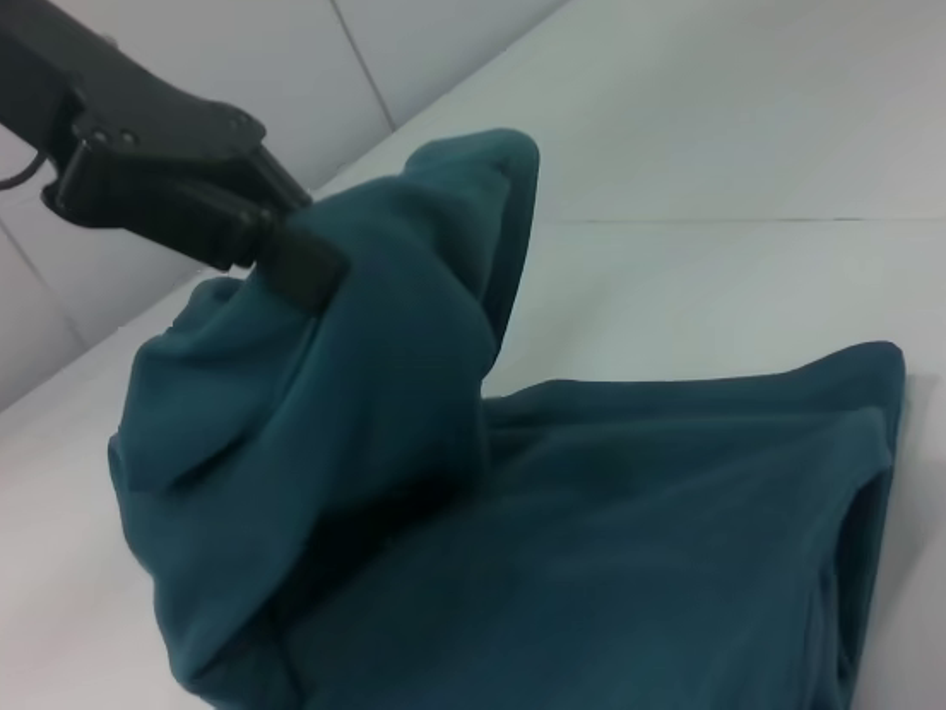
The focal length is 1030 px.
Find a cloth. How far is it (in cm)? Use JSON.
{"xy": [361, 534], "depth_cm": 45.0}
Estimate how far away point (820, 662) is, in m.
0.318
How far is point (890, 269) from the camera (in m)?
0.500
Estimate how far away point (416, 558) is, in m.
0.435
